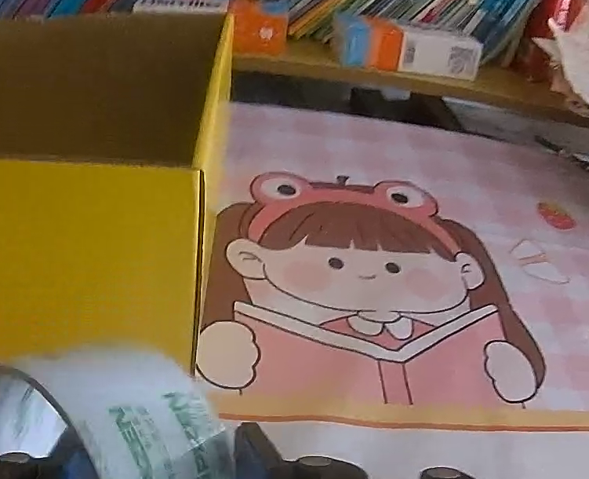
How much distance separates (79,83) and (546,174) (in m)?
0.41

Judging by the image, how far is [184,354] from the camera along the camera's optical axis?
0.835ft

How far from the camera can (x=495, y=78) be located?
23.02 inches

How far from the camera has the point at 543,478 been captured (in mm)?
255

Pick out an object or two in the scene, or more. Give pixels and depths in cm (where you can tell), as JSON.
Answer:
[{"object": "cartoon girl reading", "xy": [370, 292], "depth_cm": 34.4}, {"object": "table", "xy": [574, 457], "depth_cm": 26.7}, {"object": "clear tape roll", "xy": [143, 465]}]

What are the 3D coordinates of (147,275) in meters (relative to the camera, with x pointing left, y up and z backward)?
(0.058, -0.014, -0.224)

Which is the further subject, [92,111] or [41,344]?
[92,111]

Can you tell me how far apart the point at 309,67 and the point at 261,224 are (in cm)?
22.0

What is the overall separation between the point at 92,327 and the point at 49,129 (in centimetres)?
22.4

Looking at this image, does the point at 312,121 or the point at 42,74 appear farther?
the point at 312,121

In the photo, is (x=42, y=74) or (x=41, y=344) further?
(x=42, y=74)

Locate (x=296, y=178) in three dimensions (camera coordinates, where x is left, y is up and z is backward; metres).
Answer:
(-0.002, 0.045, -0.435)

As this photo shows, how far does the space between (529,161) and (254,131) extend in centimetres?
26.6

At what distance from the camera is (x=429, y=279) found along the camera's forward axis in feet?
1.19

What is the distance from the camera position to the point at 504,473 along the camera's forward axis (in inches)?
10.00

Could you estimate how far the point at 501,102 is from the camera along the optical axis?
0.56 m

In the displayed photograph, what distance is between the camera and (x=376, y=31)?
1.725ft

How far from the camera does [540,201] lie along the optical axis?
0.47 meters
